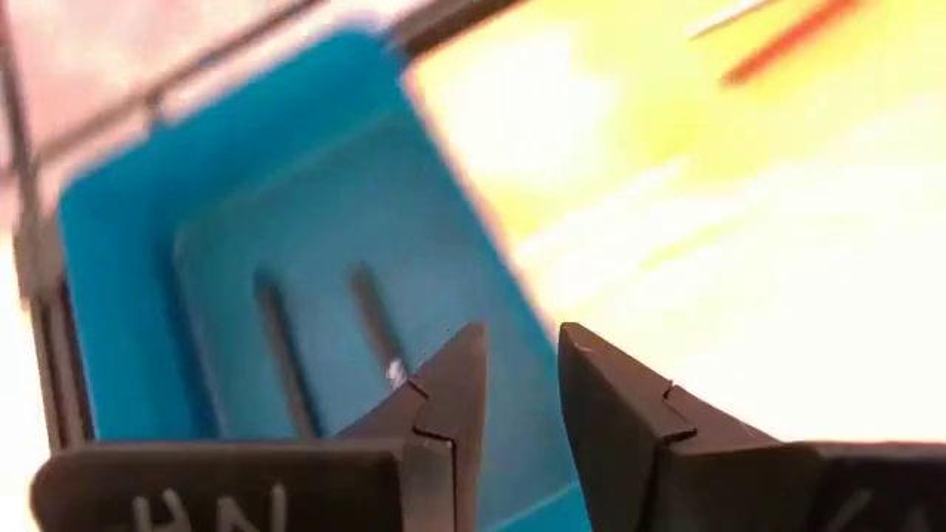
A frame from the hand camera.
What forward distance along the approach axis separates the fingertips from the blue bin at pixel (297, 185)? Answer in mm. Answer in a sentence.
Depth-wise, along the approach, the blue bin at pixel (297, 185) lies in front of the fingers by 194mm.
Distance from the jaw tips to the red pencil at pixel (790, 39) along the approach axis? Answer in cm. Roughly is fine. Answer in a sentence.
Projected onto the approach axis, the distance from the fingertips to the red pencil at pixel (790, 39) comes to 20cm.
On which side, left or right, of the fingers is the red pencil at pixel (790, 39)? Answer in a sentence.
In this image, the red pencil at pixel (790, 39) sits on the gripper's right.
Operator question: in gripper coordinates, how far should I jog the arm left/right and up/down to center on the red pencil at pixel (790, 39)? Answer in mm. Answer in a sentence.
In the gripper's own frame, pointing the fingers straight at the red pencil at pixel (790, 39) calls for a shift of 166mm right and 87mm up.
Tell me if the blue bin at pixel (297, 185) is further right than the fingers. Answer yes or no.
No
